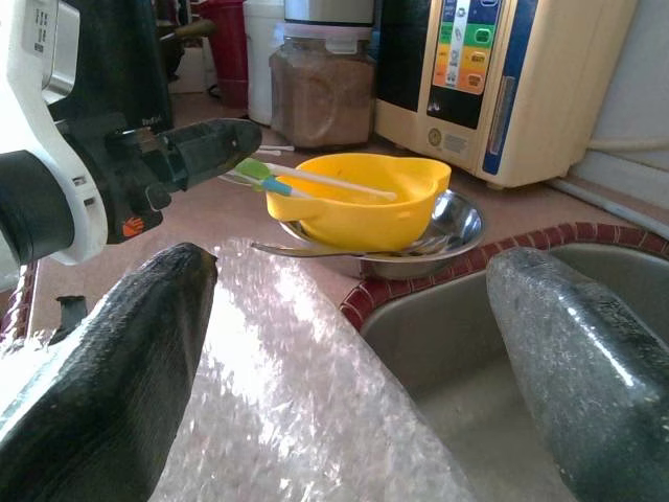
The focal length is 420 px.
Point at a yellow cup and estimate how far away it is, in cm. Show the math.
Position in the image: (345, 219)
Edges: (267, 202), (434, 202)
Span in the image = 434 - 267 = 167 px
Actual span ≈ 11.5 cm
Distance from the camera = focal length · actual span / span in the image = 420 · 11.5 / 167 = 28.9 cm
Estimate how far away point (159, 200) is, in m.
0.206
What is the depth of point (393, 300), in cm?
30.4
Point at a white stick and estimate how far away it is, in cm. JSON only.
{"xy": [277, 169], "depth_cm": 29.9}
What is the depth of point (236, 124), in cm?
25.4
